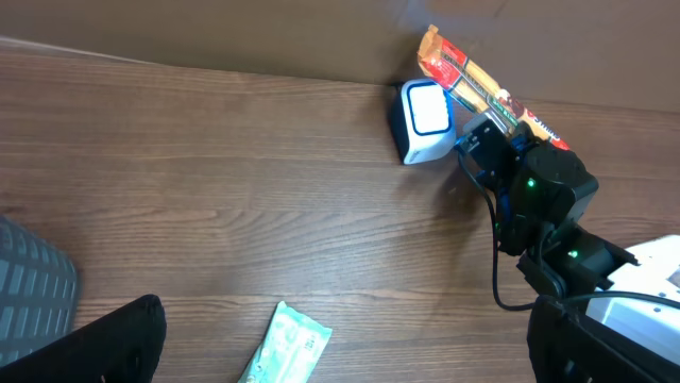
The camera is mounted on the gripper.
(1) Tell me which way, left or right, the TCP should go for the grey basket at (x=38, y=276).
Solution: left
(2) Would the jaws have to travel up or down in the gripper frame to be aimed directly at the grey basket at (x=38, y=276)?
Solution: down
